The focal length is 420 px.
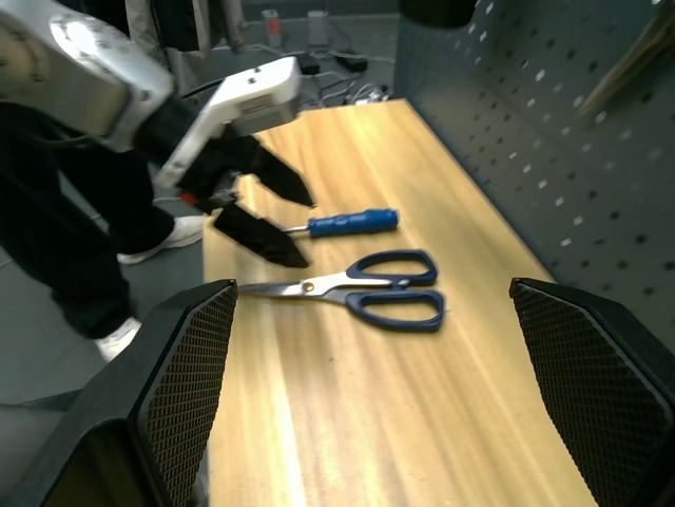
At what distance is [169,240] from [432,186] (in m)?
0.94

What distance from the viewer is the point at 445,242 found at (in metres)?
0.39

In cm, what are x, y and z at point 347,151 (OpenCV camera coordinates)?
(1.8, -12.2, 49.5)

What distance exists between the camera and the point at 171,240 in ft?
3.92

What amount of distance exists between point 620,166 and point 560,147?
5.6 centimetres

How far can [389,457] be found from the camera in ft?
0.83

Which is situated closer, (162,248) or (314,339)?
(314,339)

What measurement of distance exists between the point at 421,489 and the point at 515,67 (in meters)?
0.33

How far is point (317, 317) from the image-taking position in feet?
1.07

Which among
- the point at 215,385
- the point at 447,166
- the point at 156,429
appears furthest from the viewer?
the point at 447,166

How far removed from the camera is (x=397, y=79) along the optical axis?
1.976 feet

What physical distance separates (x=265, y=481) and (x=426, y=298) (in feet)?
0.58

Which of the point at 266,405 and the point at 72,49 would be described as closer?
the point at 72,49

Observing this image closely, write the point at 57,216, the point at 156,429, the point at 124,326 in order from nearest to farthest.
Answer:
the point at 156,429
the point at 57,216
the point at 124,326

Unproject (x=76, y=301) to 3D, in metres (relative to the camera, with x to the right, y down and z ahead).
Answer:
(-0.562, 0.104, 0.907)

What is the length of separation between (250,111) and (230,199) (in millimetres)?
68

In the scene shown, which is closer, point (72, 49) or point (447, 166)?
point (72, 49)

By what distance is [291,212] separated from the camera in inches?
16.38

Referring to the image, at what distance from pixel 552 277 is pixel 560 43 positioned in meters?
0.18

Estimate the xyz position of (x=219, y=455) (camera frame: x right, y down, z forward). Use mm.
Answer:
(-69, 123, 253)

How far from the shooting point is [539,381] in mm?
93

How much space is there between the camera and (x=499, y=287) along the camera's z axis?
0.35m

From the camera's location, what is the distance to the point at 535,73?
0.33 meters
